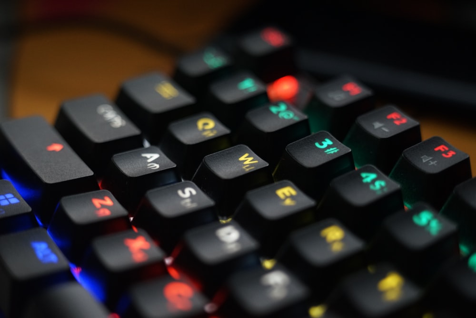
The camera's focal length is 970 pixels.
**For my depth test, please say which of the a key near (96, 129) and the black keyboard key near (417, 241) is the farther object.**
the a key

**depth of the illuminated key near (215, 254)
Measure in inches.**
9.2 inches

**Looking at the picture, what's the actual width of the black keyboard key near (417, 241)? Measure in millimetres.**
19 millimetres

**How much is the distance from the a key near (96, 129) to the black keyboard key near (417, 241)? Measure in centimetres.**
9.7 centimetres

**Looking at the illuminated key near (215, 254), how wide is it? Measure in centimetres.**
1.4 centimetres

